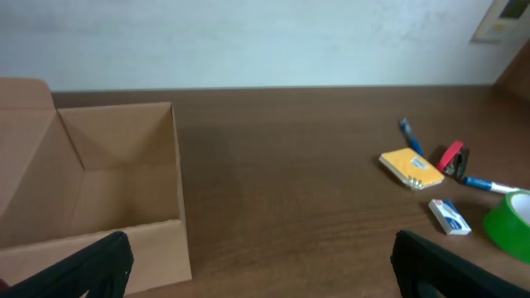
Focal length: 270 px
Input: how far is the green tape roll in front of gripper along the direction its pointing
Output: 20.9 cm
Input: Right or left: which way to slide the gripper toward the green tape roll?
Output: right
